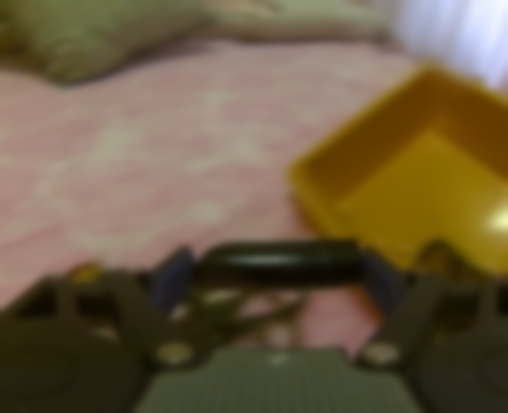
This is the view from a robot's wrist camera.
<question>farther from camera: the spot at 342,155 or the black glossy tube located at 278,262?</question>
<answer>the spot at 342,155</answer>
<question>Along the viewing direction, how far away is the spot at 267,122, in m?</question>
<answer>0.512 meters</answer>
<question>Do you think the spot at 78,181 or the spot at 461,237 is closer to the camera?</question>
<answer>the spot at 461,237</answer>
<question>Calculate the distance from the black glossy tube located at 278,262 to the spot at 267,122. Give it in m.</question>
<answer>0.408 meters</answer>
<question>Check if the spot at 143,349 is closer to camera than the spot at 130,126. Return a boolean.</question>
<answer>true</answer>
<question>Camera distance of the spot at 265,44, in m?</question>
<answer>0.883 meters</answer>
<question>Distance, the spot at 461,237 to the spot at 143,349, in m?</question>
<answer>0.310 meters</answer>
